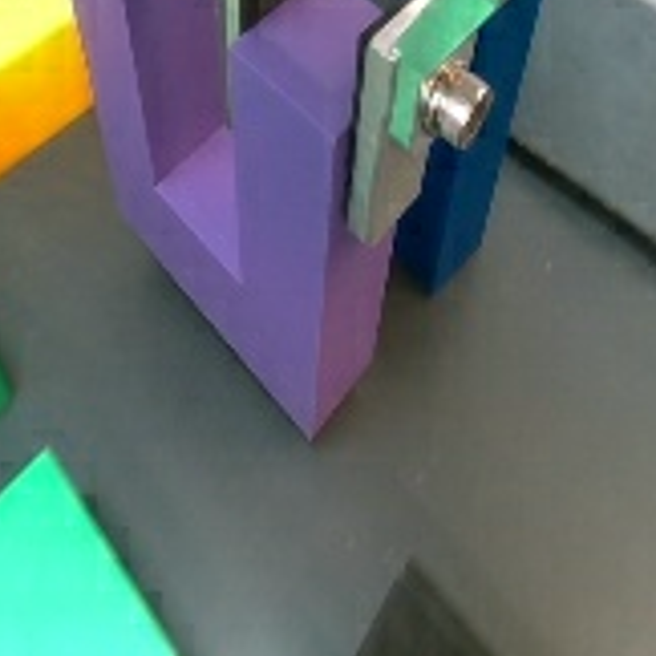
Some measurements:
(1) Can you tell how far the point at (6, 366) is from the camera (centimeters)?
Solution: Approximately 22.2 centimeters
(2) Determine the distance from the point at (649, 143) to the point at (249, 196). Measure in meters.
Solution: Approximately 0.165 meters
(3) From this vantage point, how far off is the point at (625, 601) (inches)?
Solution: Approximately 7.7 inches
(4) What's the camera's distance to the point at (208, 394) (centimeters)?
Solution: Approximately 22.1 centimeters
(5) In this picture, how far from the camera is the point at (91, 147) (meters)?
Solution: Approximately 0.272 meters
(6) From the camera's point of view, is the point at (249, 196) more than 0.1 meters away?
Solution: Yes
